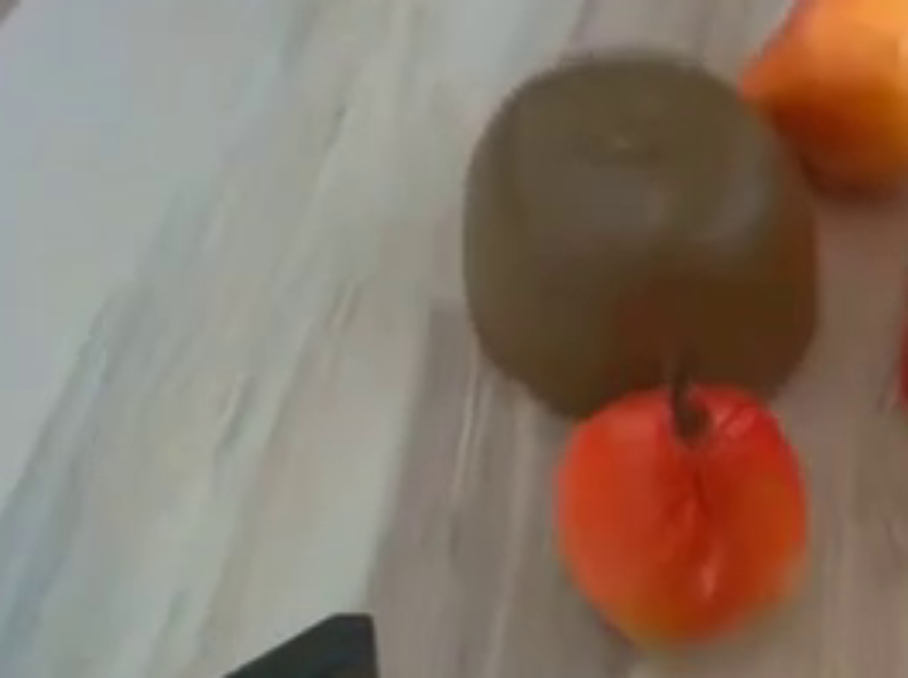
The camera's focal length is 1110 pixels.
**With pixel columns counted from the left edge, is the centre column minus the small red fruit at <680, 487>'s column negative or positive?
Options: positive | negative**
negative

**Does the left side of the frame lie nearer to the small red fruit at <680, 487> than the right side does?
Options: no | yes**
no

